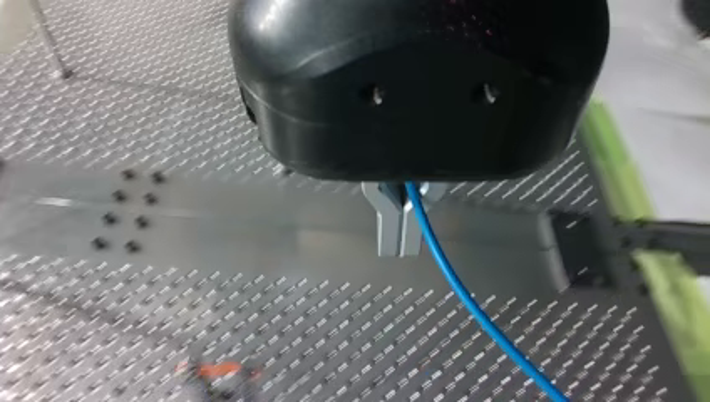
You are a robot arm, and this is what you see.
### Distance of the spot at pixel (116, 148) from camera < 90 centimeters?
Yes

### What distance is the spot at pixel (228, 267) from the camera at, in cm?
It's 47.7 centimeters away.

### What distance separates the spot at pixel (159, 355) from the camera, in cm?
41.7 centimeters, roughly.

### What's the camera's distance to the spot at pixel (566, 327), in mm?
It's about 475 millimeters away.

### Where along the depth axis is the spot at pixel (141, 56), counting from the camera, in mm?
The depth is 663 millimeters.

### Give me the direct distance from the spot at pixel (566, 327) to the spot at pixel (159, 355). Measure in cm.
It comes to 36.0 centimeters.

